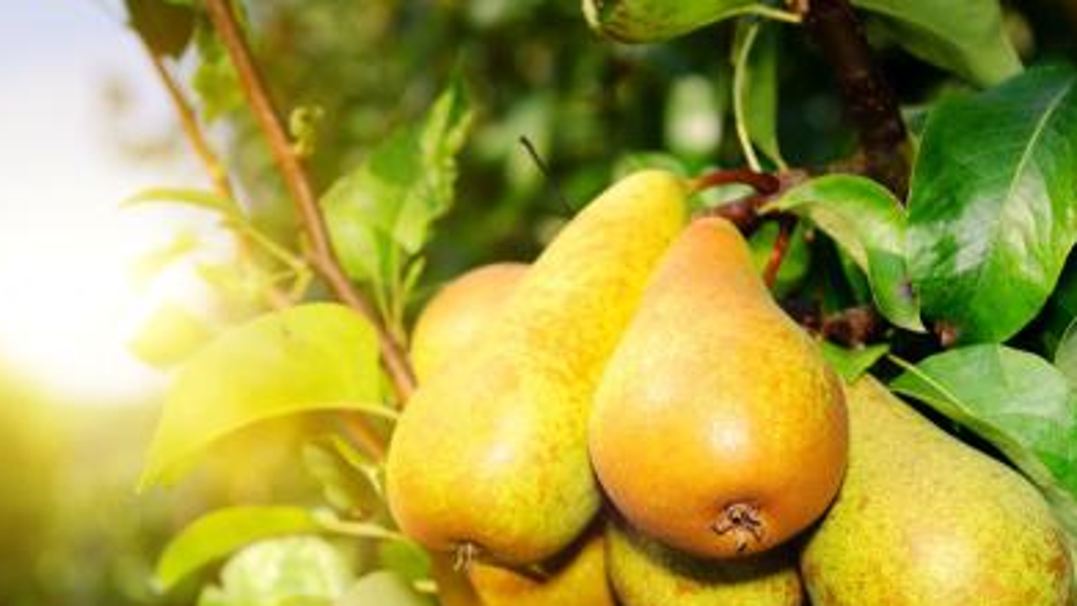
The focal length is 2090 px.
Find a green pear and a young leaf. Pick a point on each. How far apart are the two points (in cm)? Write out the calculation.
Green pear: at (530, 389), depth ≈ 53.2 cm
Young leaf: at (1004, 194), depth ≈ 53.0 cm
Gap across the image ≈ 13.0 cm
Depth gap = 53.2 − 53.0 = 0.2 cm
Total distance = √(gap across the image² + depth gap²) = √(13.0² + 0.2²) = 13.0 cm
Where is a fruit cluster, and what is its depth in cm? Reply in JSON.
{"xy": [709, 508], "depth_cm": 50.3}
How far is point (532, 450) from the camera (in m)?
0.526
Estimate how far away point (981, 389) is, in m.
0.519
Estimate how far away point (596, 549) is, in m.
0.565
